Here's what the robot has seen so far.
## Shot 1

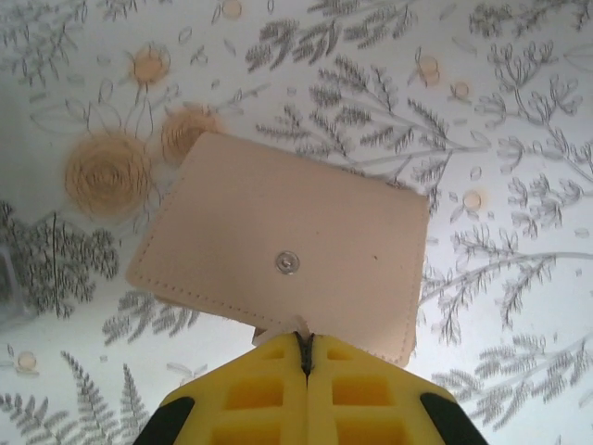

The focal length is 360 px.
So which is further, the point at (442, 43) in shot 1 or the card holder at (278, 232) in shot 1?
point at (442, 43) in shot 1
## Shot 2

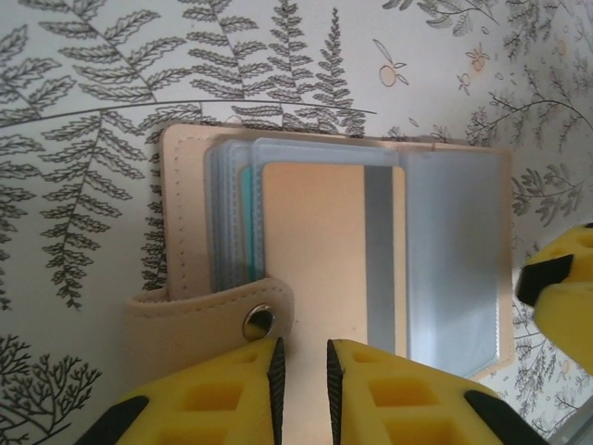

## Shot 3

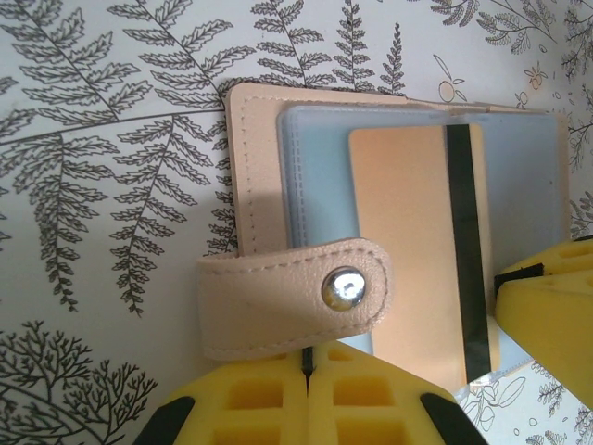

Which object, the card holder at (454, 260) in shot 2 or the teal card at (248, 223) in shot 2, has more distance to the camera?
card holder
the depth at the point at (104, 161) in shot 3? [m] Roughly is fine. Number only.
0.08
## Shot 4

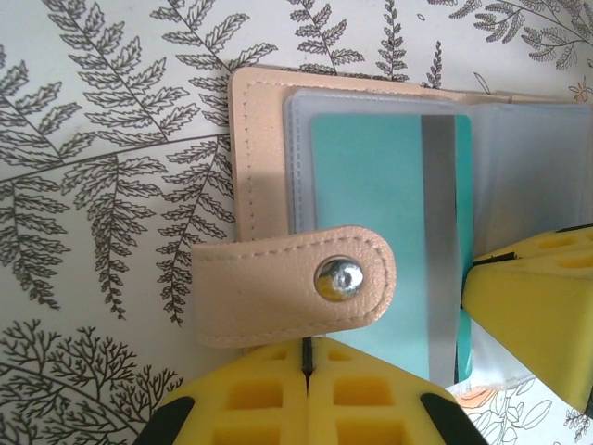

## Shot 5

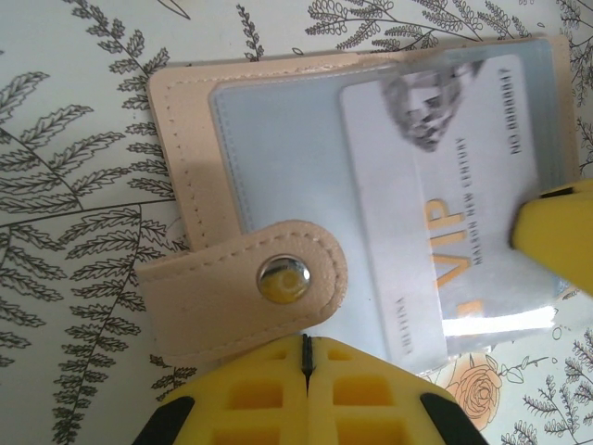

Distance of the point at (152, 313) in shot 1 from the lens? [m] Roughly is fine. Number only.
0.16
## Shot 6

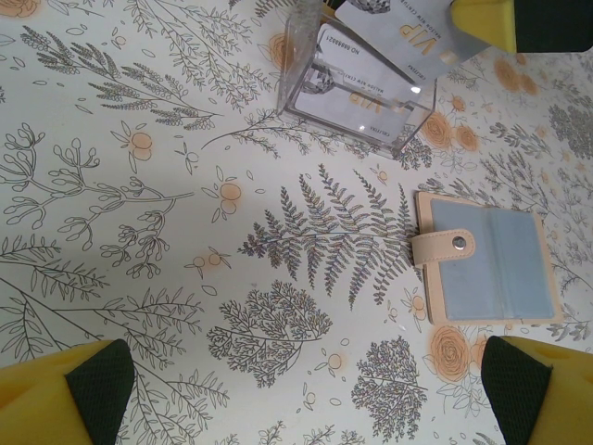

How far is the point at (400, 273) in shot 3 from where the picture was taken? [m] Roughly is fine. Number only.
0.10
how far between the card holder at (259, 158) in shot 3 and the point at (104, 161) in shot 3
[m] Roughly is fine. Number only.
0.03
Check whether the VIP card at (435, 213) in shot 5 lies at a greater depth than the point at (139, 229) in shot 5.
yes
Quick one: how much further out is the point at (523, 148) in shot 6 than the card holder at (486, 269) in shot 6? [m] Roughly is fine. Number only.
0.10
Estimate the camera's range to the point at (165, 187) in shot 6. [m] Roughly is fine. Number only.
0.20
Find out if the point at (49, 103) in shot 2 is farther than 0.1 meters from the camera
no
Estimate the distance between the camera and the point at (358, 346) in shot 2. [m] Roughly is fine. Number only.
0.08
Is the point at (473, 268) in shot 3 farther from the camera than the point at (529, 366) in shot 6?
yes
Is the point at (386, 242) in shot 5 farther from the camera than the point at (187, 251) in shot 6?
no
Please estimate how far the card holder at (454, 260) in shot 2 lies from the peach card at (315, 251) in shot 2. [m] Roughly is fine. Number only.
0.08
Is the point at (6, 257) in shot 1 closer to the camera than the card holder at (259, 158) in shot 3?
no
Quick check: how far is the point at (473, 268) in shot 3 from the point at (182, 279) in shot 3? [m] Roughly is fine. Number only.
0.09
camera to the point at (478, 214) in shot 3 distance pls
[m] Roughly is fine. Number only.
0.12
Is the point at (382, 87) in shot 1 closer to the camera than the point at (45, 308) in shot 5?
no
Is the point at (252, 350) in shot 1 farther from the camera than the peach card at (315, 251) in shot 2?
no
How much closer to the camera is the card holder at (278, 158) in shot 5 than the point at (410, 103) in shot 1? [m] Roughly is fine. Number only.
0.08
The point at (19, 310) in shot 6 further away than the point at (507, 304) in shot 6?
no
